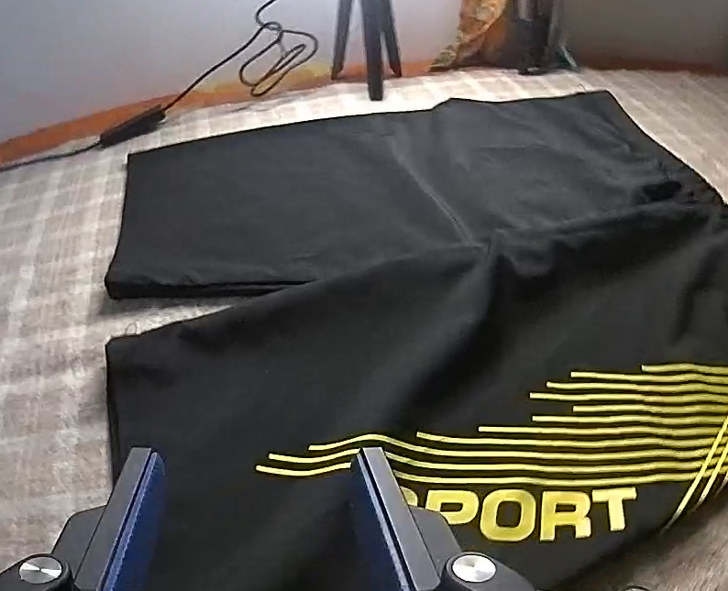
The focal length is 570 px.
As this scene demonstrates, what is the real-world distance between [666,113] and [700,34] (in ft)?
1.027

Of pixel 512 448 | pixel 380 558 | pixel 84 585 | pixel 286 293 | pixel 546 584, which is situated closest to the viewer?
pixel 84 585

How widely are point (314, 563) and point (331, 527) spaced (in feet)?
0.053

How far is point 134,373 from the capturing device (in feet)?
0.872

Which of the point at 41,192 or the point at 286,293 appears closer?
the point at 286,293

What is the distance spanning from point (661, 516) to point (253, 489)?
0.180 metres

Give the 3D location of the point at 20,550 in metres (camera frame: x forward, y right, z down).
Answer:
(0.200, -0.148, 0.114)

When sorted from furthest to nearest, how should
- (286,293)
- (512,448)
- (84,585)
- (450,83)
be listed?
1. (450,83)
2. (286,293)
3. (512,448)
4. (84,585)

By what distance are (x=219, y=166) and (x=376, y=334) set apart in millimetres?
223

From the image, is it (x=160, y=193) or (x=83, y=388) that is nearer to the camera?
(x=83, y=388)

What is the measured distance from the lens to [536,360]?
27.9 cm

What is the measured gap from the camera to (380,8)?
51.6 centimetres

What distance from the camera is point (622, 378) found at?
0.270 m

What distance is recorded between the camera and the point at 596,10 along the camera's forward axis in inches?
25.23

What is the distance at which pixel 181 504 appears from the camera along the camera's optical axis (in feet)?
0.716

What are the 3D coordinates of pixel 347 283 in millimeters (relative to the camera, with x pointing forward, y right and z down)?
(302, -9, -6)

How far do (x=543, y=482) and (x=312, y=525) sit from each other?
0.330 feet

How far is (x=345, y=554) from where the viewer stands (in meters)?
0.203

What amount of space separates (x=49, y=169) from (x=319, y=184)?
26.8 cm

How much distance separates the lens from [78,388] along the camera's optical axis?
0.270 metres

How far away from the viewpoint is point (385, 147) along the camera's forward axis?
443 millimetres

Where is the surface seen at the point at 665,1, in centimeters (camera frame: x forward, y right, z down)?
(65.2, 45.0, -41.5)

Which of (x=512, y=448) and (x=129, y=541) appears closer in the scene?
(x=129, y=541)
